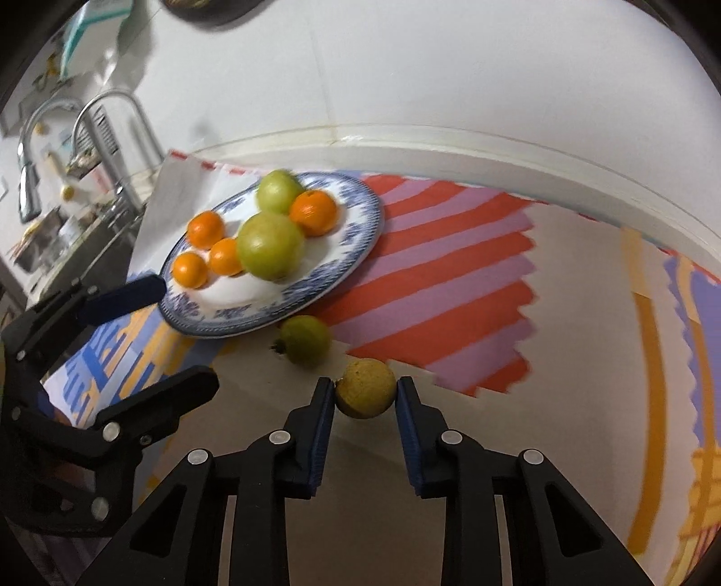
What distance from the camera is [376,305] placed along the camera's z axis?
17.3cm

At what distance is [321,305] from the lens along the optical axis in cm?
18.0

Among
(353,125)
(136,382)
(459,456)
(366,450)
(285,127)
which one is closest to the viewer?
(459,456)

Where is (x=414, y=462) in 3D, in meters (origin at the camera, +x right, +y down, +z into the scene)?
(0.015, 0.045, 0.073)

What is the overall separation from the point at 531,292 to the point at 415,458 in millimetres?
143

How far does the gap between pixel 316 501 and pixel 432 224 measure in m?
0.21

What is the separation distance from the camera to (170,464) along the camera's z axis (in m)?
0.12

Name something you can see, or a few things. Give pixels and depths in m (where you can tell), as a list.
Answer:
- patterned mat [451, 271]: 0.183 m
- small green fruit [305, 339]: 0.140 m
- tap [103, 153]
- small yellow-brown fruit [366, 388]: 0.107 m
- blue-and-white plate [356, 212]: 0.224 m

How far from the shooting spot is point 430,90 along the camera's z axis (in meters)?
0.18

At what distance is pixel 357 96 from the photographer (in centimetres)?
21.6

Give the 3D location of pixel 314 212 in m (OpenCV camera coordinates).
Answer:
(-0.039, -0.076, 0.204)

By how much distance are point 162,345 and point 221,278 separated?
0.08m

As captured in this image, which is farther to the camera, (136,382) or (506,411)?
(136,382)

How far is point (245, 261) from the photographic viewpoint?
0.574ft

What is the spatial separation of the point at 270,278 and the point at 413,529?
0.559 ft

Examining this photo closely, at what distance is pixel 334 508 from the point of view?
0.344ft

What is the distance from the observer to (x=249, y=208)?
0.27 metres

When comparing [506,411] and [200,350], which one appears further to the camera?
[200,350]
